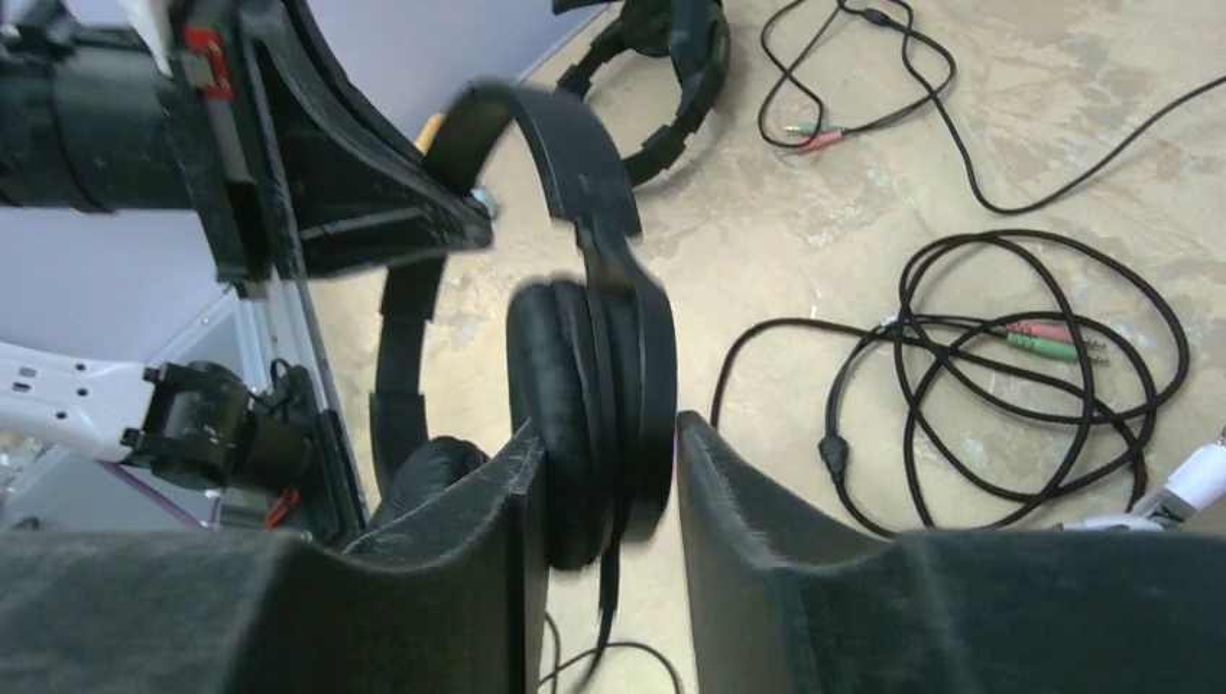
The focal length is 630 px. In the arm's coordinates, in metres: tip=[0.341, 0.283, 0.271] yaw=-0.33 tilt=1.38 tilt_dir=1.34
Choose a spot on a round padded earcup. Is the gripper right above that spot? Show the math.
Round padded earcup: at (547, 314)
Where the gripper would land: (617, 421)
Offset right in the picture ≈ -0.005 m
Offset up in the picture ≈ 0.017 m
Picture right, in the arm's axes = (cos(yaw), sin(yaw)) = (cos(-0.33), sin(-0.33)) = (0.946, -0.324)
Picture up, in the arm's axes = (-sin(yaw), cos(yaw)) = (0.324, 0.946)
Move = offset right × picture right + offset up × picture up = -0.005 × (0.946, -0.324) + 0.017 × (0.324, 0.946) = (0.001, 0.018) m
Target = tip + move = (0.341, 0.283) + (0.001, 0.018) = (0.342, 0.301) m
Distance to move = √(0.001² + 0.018²) = 0.018 m
Lined up (within 0.02 m)? 0.018 < 0.02, so yes
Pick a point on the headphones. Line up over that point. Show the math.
Headphones: at (687, 29)
Where the gripper would land: (617, 421)
Offset right in the picture ≈ -0.032 m, ignoring height (the point only appears right of the landing spot because of the viewpoint)
Offset up in the picture ≈ 0.390 m
Picture right, in the arm's axes = (cos(yaw), sin(yaw)) = (cos(-0.33), sin(-0.33)) = (0.946, -0.324)
Picture up, in the arm's axes = (-sin(yaw), cos(yaw)) = (0.324, 0.946)
Move = offset right × picture right + offset up × picture up = -0.032 × (0.946, -0.324) + 0.390 × (0.324, 0.946) = (0.096, 0.379) m
Target = tip + move = (0.341, 0.283) + (0.096, 0.379) = (0.437, 0.662) m
Distance to move = √(0.096² + 0.379²) = 0.391 m
Already lined up (within 0.02 m)? 0.391 ≥ 0.02, so no
